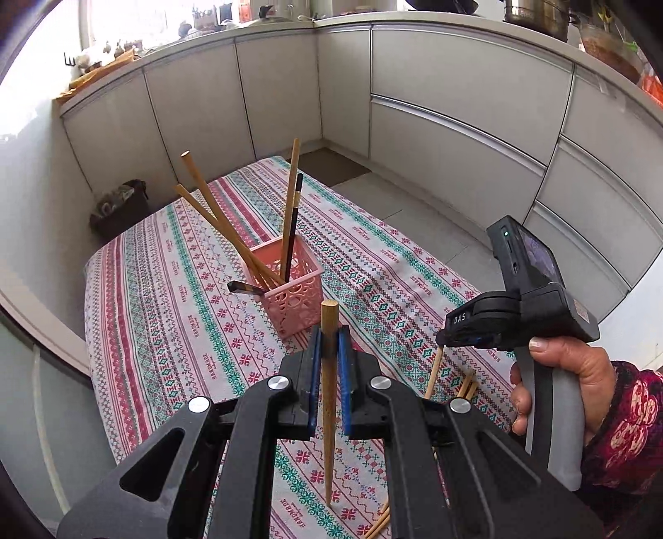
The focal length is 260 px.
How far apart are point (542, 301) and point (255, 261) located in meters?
0.27

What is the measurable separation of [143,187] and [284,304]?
911mm

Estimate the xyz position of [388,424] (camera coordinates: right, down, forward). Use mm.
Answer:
(16, 44, 62)

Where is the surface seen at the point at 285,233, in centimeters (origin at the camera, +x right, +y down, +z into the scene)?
(-5.4, -4.5, 29.2)

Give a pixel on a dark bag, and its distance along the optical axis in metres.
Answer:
(120,207), 0.648 metres

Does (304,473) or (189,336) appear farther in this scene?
(189,336)

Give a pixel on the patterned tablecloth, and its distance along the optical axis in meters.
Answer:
(174, 315), 0.341 meters

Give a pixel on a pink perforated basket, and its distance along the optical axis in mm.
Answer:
[292,290], 258 mm

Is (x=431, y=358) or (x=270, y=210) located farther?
(x=270, y=210)

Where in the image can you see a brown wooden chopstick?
[330, 415]

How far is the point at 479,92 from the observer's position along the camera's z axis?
510 mm

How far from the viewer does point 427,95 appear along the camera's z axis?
664 mm

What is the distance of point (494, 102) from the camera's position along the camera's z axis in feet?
1.61

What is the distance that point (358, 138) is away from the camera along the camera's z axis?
108.3 centimetres

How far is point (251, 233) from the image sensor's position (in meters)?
0.45

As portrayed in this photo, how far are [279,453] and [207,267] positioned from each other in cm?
31.5

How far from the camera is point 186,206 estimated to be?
1.708 feet

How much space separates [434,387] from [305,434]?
25.8cm

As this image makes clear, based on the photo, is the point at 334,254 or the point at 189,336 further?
the point at 334,254

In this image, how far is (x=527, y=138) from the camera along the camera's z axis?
1.549 ft

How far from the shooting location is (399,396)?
7.1 cm
